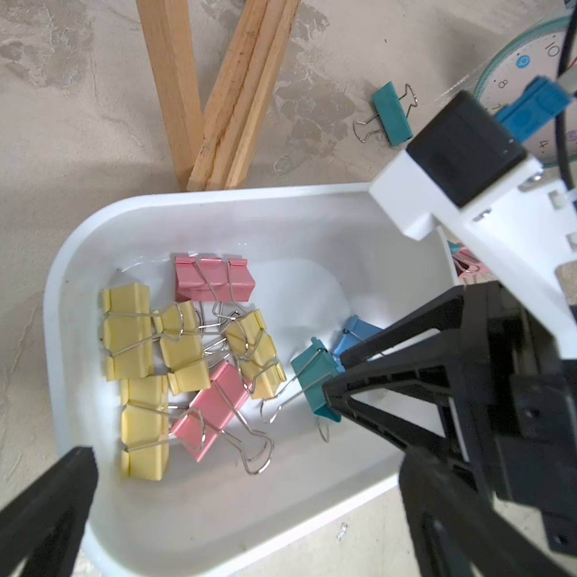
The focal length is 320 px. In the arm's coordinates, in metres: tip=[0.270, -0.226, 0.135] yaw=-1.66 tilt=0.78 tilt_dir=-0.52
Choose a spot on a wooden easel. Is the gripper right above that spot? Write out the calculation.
Wooden easel: at (173, 100)
Going straight down, the gripper lands at: (183, 411)
Error right in the image ≈ -0.024 m
Error up in the image ≈ 0.140 m
Image right, in the arm's axes = (cos(yaw), sin(yaw)) = (cos(-1.66), sin(-1.66)) = (-0.089, -0.996)
Image up, in the arm's axes = (-sin(yaw), cos(yaw)) = (0.996, -0.089)
Move = error right × image right + error up × image up = -0.024 × (-0.089, -0.996) + 0.140 × (0.996, -0.089) = (0.142, 0.011) m
Target = tip + move = (0.270, -0.226) + (0.142, 0.011) = (0.412, -0.215) m
Length of the move = √(0.142² + 0.011²) = 0.142 m
Lined up (within 0.02 m)? 0.142 ≥ 0.02, so no
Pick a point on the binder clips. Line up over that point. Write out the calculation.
Binder clips: at (185, 350)
Going straight down, the gripper lands at: (183, 411)
Error right in the image ≈ -0.001 m
Error up in the image ≈ 0.033 m
Image right, in the arm's axes = (cos(yaw), sin(yaw)) = (cos(-1.66), sin(-1.66)) = (-0.089, -0.996)
Image up, in the arm's axes = (-sin(yaw), cos(yaw)) = (0.996, -0.089)
Move = error right × image right + error up × image up = -0.001 × (-0.089, -0.996) + 0.033 × (0.996, -0.089) = (0.033, -0.002) m
Target = tip + move = (0.270, -0.226) + (0.033, -0.002) = (0.303, -0.228) m
Length of the move = √(0.033² + (-0.002)²) = 0.033 m
Lined up before the move (within 0.02 m)? 0.033 ≥ 0.02, so no
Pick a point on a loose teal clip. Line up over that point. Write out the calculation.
Loose teal clip: at (392, 116)
Going straight down, the gripper lands at: (183, 411)
Error right in the image ≈ 0.181 m
Error up in the image ≈ 0.233 m
Image right, in the arm's axes = (cos(yaw), sin(yaw)) = (cos(-1.66), sin(-1.66)) = (-0.089, -0.996)
Image up, in the arm's axes = (-sin(yaw), cos(yaw)) = (0.996, -0.089)
Move = error right × image right + error up × image up = 0.181 × (-0.089, -0.996) + 0.233 × (0.996, -0.089) = (0.216, -0.201) m
Target = tip + move = (0.270, -0.226) + (0.216, -0.201) = (0.486, -0.427) m
Length of the move = √(0.216² + (-0.201)²) = 0.295 m
Lined up before the move (within 0.02 m)? 0.295 ≥ 0.02, so no
